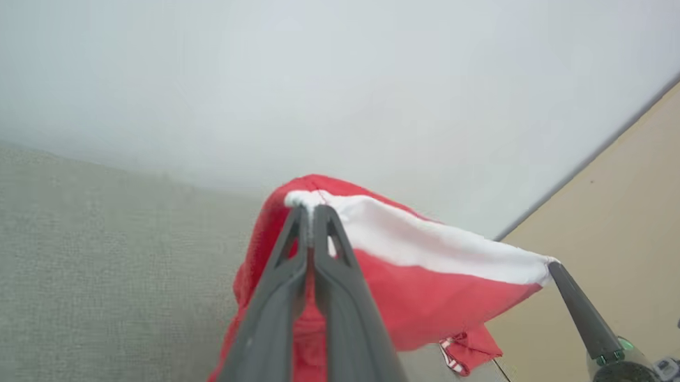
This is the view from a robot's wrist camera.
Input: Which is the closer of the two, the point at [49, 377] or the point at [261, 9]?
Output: point at [49, 377]
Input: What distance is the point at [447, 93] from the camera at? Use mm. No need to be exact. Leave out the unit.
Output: 699
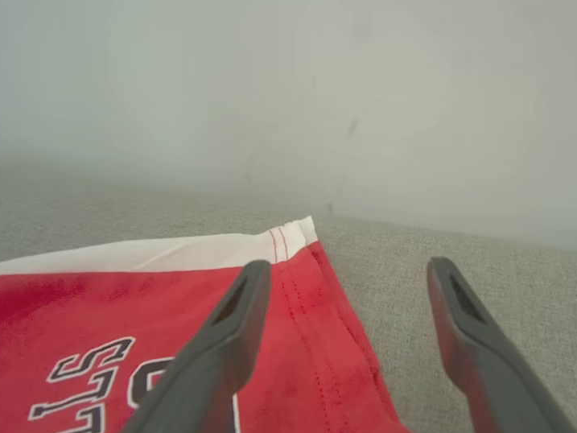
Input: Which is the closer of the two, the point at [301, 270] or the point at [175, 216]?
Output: point at [301, 270]
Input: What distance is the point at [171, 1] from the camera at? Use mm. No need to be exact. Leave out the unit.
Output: 368
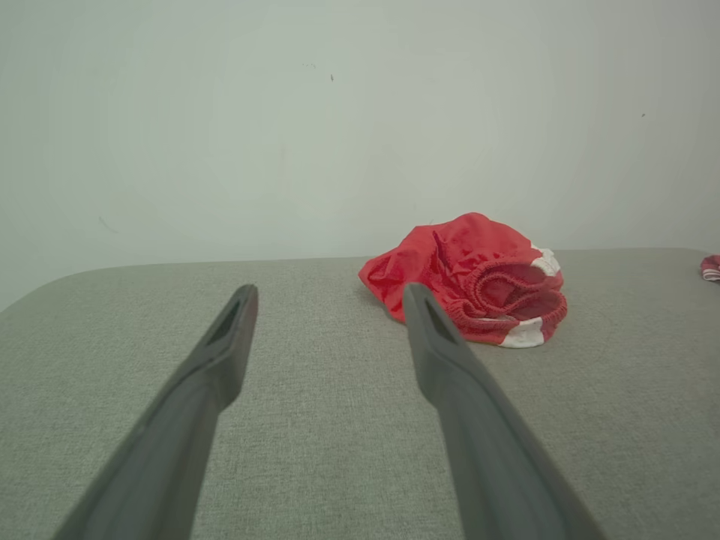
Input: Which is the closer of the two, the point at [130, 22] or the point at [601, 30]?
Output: point at [130, 22]
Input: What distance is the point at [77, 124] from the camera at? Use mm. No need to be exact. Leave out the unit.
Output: 552
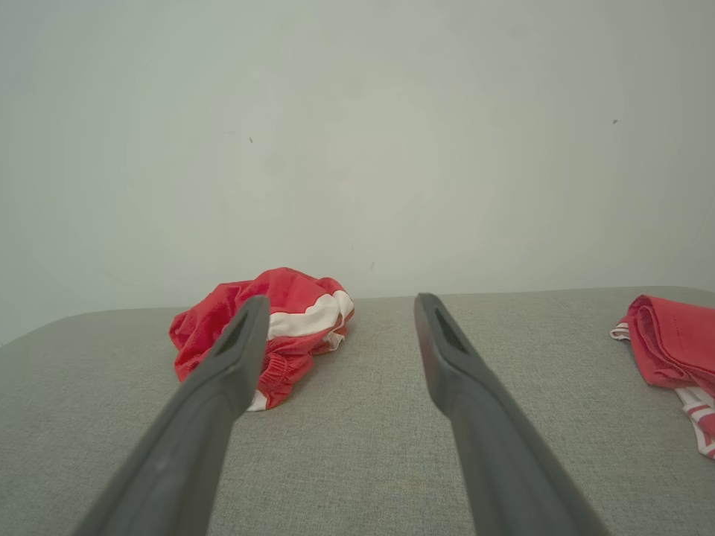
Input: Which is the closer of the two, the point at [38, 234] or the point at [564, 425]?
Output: point at [564, 425]
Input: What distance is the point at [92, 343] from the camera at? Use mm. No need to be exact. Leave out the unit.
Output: 496
